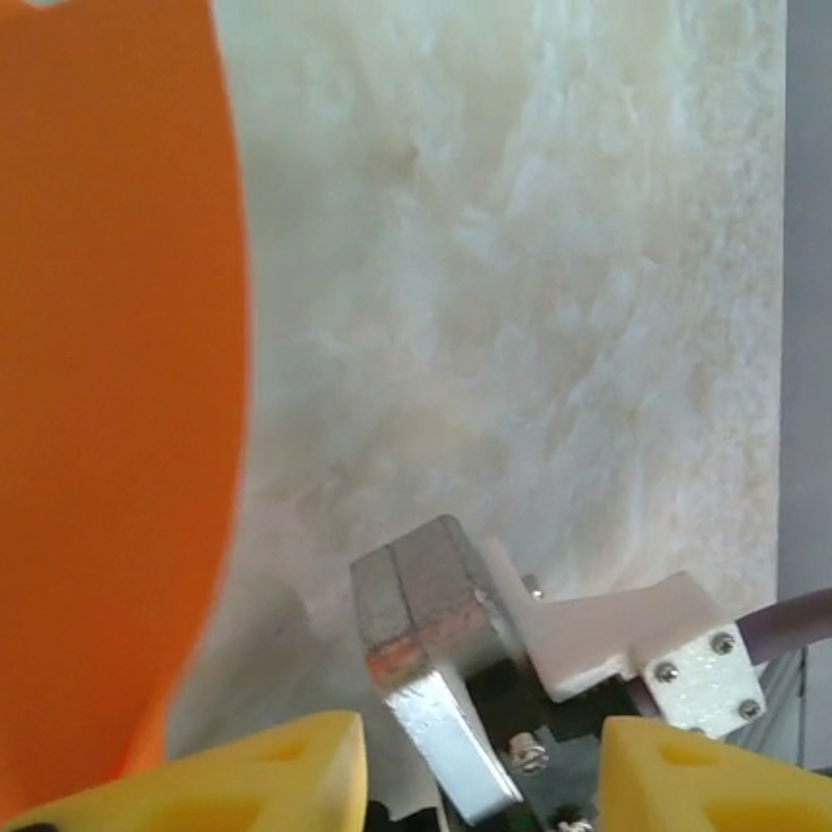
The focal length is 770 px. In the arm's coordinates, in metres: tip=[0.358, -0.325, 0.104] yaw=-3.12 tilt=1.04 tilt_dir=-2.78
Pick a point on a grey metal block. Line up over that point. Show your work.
Grey metal block: pixel (423, 621)
Where the gripper would land: (89, 616)
Gap right in the image ≈ 0.014 m
Gap up in the image ≈ 0.008 m
Image right, in the arm's axes = (cos(yaw), sin(yaw)) = (cos(-3.12), sin(-3.12)) = (-1.000, -0.022)
Image up, in the arm's axes = (-sin(yaw), cos(yaw)) = (0.022, -1.000)
Move = gap right × image right + gap up × image up = 0.014 × (-1.000, -0.022) + 0.008 × (0.022, -1.000) = (-0.014, -0.008) m
New position = tip + move = (0.358, -0.325) + (-0.014, -0.008) = (0.344, -0.333) m
Length of the move = √((-0.014)² + (-0.008)²) = 0.016 m
Lined up before the move (within 0.02 m)? 0.016 < 0.02, so yes
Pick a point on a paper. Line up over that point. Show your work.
Paper: pixel (45, 388)
Where the gripper would land: (89, 616)
Gap right in the image ≈ -0.004 m
Gap up in the image ≈ 0.041 m
Image right, in the arm's axes = (cos(yaw), sin(yaw)) = (cos(-3.12), sin(-3.12)) = (-1.000, -0.022)
Image up, in the arm's axes = (-sin(yaw), cos(yaw)) = (0.022, -1.000)
Move = gap right × image right + gap up × image up = -0.004 × (-1.000, -0.022) + 0.041 × (0.022, -1.000) = (0.005, -0.041) m
New position = tip + move = (0.358, -0.325) + (0.005, -0.041) = (0.363, -0.366) m
Length of the move = √(0.005² + (-0.041)²) = 0.041 m
Lined up before the move (within 0.02 m)? 0.041 ≥ 0.02, so no
